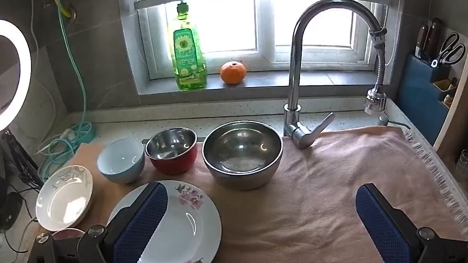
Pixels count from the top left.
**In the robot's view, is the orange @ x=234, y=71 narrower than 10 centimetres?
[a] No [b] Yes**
b

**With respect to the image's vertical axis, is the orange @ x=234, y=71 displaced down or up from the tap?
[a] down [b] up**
b

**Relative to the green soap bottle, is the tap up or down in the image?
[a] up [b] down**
b

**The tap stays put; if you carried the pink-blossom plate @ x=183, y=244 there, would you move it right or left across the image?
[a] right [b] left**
a

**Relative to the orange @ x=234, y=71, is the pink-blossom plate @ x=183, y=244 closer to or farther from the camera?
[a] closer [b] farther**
a

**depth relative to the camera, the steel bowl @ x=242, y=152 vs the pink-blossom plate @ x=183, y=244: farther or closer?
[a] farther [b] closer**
a

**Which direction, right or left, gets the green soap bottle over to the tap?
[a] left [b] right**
b

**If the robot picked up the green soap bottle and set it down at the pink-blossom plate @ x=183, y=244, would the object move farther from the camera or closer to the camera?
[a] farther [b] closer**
b

